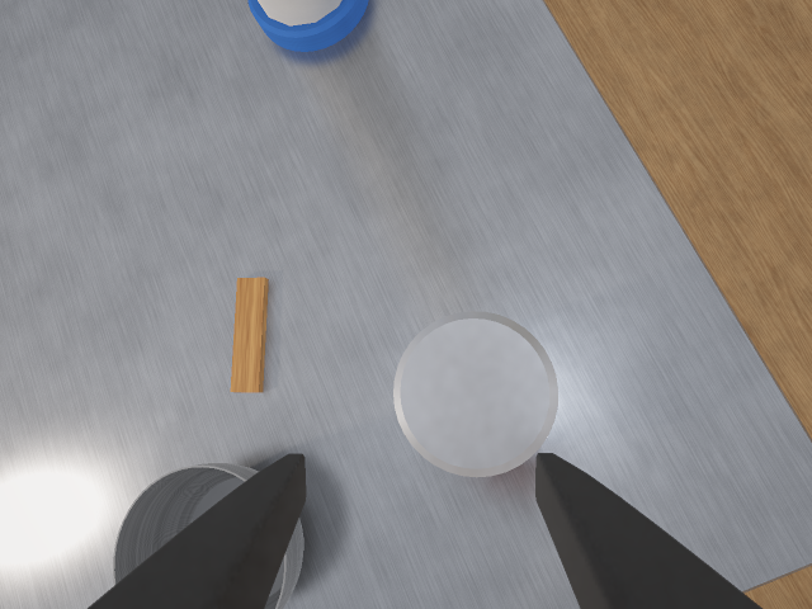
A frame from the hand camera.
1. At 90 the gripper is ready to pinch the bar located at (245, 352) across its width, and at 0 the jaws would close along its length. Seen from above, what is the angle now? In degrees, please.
About 89 degrees
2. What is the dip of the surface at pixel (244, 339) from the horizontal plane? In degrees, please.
About 0 degrees
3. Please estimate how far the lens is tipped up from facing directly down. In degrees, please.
About 14 degrees
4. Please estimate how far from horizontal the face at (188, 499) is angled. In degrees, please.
About 66 degrees
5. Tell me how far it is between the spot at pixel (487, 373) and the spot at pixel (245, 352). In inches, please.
About 7.8 in
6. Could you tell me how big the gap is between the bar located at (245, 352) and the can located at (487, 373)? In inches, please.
About 4.4 in
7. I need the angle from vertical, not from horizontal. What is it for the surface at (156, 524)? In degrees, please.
About 13 degrees
